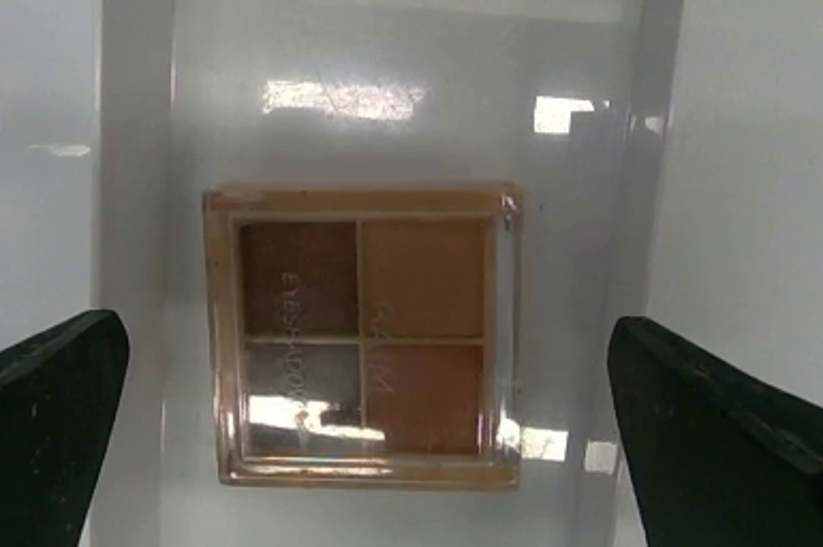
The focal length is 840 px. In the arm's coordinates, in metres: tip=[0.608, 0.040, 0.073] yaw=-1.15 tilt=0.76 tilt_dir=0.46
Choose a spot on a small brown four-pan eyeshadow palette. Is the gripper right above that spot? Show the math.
Small brown four-pan eyeshadow palette: pixel (360, 302)
Going straight down, the gripper lands at: (374, 305)
Error right in the image ≈ -0.003 m
Error up in the image ≈ 0.001 m
Image right, in the arm's axes = (cos(yaw), sin(yaw)) = (cos(-1.15), sin(-1.15)) = (0.408, -0.913)
Image up, in the arm's axes = (-sin(yaw), cos(yaw)) = (0.913, 0.408)
Move = error right × image right + error up × image up = -0.003 × (0.408, -0.913) + 0.001 × (0.913, 0.408) = (0.000, 0.003) m
Goal = tip + move = (0.608, 0.040) + (0.000, 0.003) = (0.608, 0.043) m
Length of the move = √(0.000² + 0.003²) = 0.003 m
Lined up (within 0.02 m)? 0.003 < 0.02, so yes
